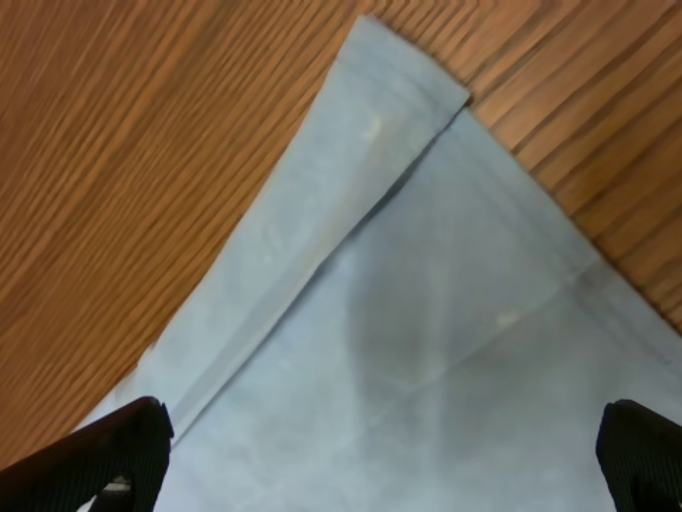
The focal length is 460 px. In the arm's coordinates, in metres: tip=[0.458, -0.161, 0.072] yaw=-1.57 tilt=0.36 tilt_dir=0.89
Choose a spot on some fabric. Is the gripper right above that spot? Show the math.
Fabric: pixel (405, 342)
Going straight down, the gripper lands at: (444, 310)
Error right in the image ≈ -0.014 m
Error up in the image ≈ -0.014 m
Image right, in the arm's axes = (cos(yaw), sin(yaw)) = (cos(-1.57), sin(-1.57)) = (0.001, -1.000)
Image up, in the arm's axes = (-sin(yaw), cos(yaw)) = (1.000, 0.001)
Move = error right × image right + error up × image up = -0.014 × (0.001, -1.000) + (-0.014) × (1.000, 0.001) = (-0.014, 0.014) m
New position = tip + move = (0.458, -0.161) + (-0.014, 0.014) = (0.444, -0.147) m
Distance to move = √((-0.014)² + 0.014²) = 0.01980 m
Lined up (within 0.02 m)? 0.01980 < 0.02, so yes
